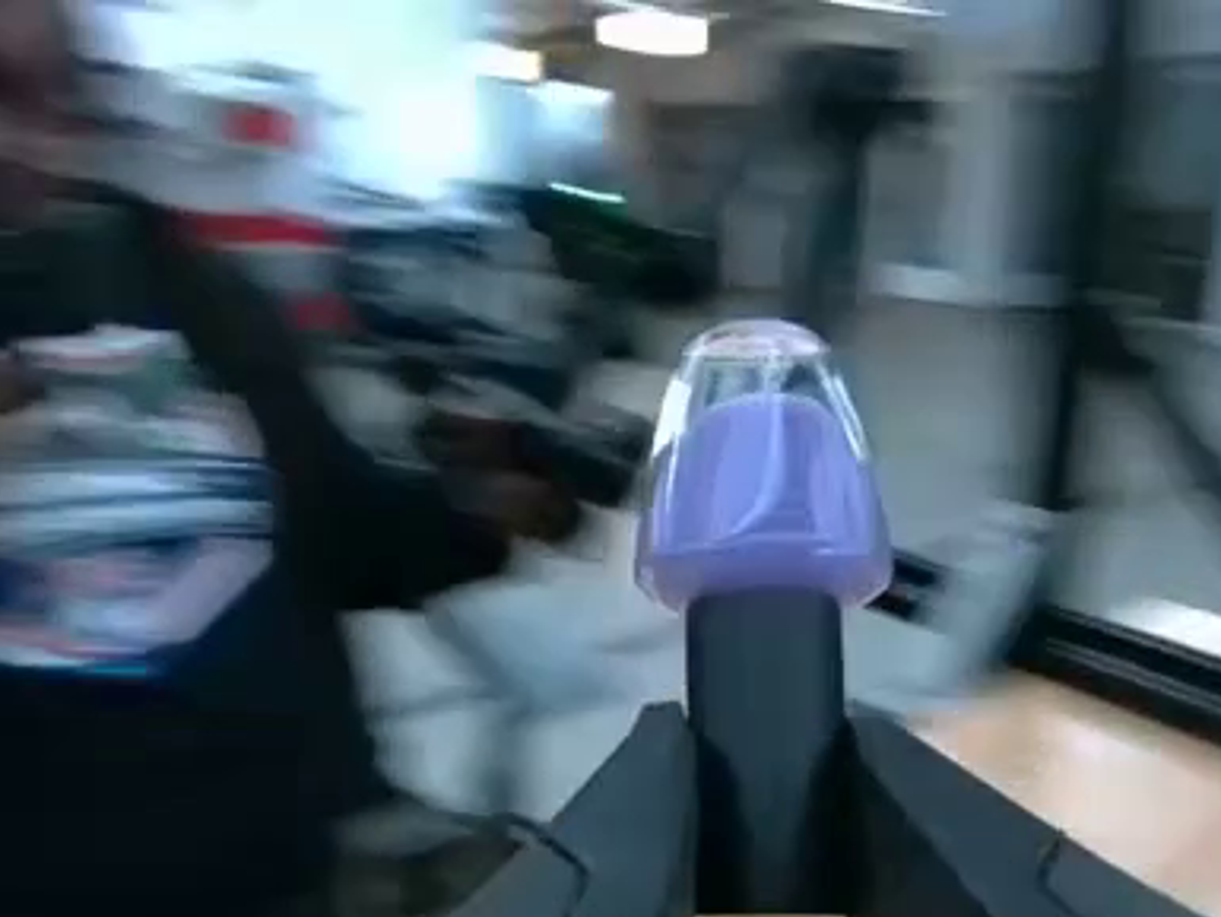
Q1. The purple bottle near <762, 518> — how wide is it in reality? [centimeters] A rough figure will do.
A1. 2 cm

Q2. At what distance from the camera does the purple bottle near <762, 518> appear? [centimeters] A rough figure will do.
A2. 10 cm

